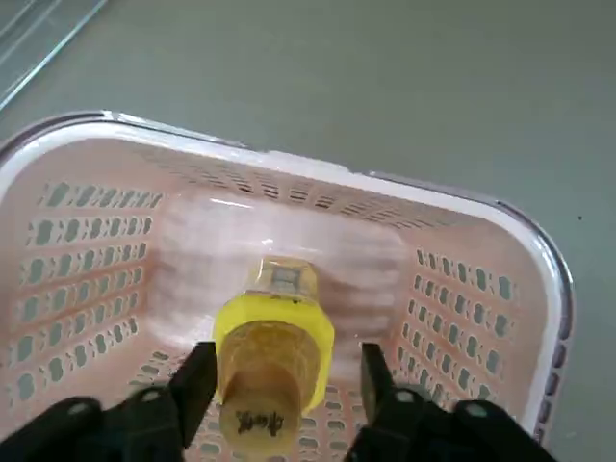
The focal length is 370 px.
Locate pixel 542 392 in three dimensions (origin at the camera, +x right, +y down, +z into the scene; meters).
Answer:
(0.119, 0.080, 0.189)

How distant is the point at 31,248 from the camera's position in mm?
194

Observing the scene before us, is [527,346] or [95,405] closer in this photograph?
[95,405]

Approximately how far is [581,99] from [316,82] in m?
0.26

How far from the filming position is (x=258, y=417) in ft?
0.44

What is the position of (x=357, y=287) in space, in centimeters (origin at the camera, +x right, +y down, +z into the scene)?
(4.5, 4.8, 35.3)

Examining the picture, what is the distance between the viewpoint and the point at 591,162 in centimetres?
36.1

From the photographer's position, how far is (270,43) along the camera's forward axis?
1.110 ft

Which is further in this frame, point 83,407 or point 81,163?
point 81,163

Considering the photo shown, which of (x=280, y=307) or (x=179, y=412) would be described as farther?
(x=280, y=307)

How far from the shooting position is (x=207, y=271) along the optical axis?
34.5 centimetres

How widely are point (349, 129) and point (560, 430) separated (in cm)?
37.5

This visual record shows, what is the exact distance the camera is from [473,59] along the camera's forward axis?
348mm

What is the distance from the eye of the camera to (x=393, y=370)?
0.34 m

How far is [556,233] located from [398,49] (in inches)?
9.28

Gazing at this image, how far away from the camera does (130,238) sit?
29.5 centimetres

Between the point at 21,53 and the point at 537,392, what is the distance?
1.512ft

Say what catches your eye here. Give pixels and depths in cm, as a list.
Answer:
- slim bright-yellow bottle (274,357): 15.4 cm
